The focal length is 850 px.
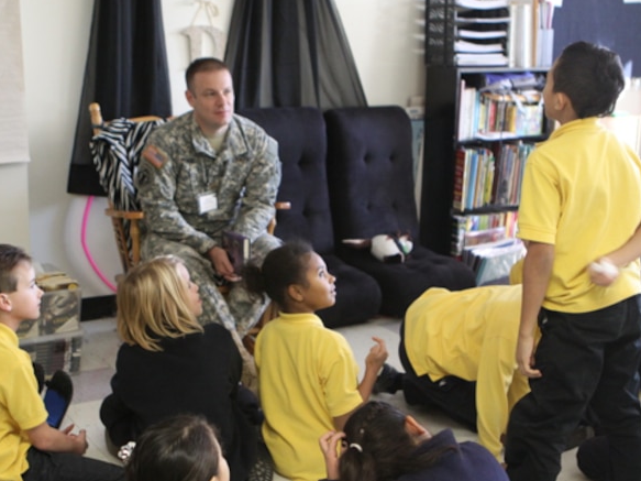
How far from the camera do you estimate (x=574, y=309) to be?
7.11 ft

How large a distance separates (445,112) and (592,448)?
7.96 ft

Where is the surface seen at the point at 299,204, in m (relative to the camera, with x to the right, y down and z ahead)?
(-0.11, -0.19, 4.38)

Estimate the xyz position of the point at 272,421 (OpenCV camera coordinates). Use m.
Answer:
(-0.15, 0.57, 2.70)

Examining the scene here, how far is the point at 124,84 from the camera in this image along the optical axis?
156 inches

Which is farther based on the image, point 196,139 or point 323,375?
point 196,139

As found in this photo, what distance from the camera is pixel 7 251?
2397 millimetres

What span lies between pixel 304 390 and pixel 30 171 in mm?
2010

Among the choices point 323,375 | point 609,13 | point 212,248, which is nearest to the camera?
point 323,375

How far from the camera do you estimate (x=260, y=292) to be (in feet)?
9.69

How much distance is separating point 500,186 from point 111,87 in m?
2.24

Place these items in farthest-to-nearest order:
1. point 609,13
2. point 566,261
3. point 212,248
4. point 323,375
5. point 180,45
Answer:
point 609,13
point 180,45
point 212,248
point 323,375
point 566,261

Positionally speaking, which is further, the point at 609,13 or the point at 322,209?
the point at 609,13

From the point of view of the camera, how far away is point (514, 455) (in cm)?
230

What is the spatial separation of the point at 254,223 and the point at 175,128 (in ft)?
1.76

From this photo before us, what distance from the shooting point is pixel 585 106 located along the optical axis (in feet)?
6.92

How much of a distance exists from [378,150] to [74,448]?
258cm

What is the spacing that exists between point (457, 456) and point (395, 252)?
2.84 m

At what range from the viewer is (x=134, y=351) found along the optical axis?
2.53m

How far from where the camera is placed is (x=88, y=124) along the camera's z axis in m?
3.93

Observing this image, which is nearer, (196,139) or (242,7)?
(196,139)

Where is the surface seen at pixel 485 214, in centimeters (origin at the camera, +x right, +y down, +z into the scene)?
(94, -15, 494)

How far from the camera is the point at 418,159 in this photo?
5.06 m
